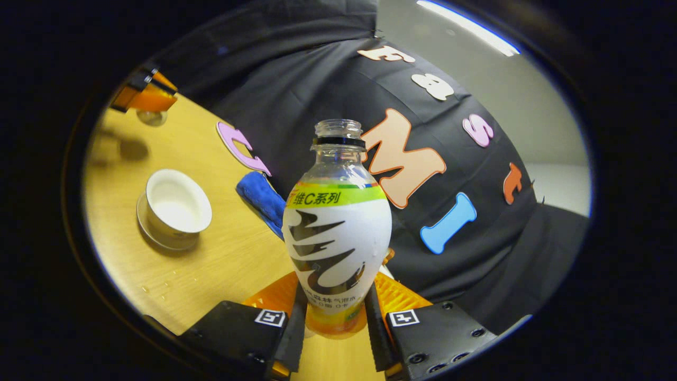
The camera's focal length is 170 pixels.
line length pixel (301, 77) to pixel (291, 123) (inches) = 13.9
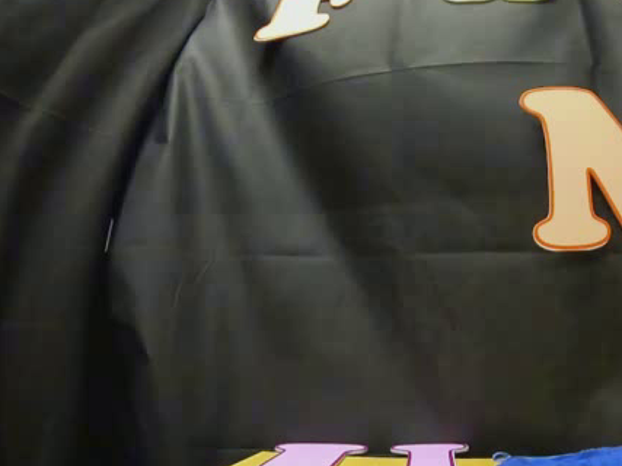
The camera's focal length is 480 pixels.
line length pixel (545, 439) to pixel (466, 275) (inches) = 13.3
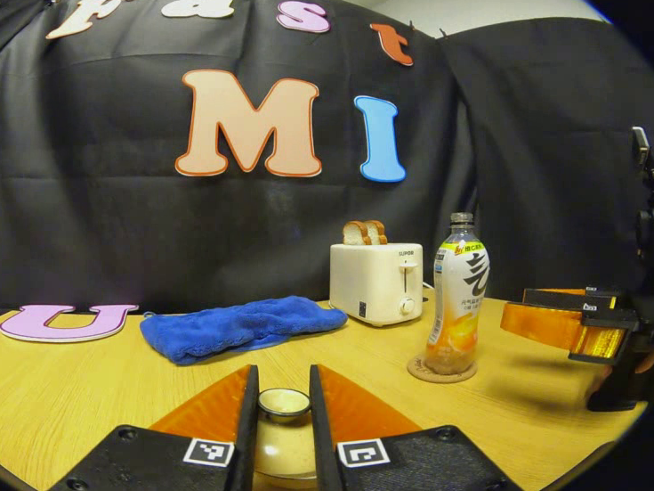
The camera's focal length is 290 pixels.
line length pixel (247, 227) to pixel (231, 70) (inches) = 19.6
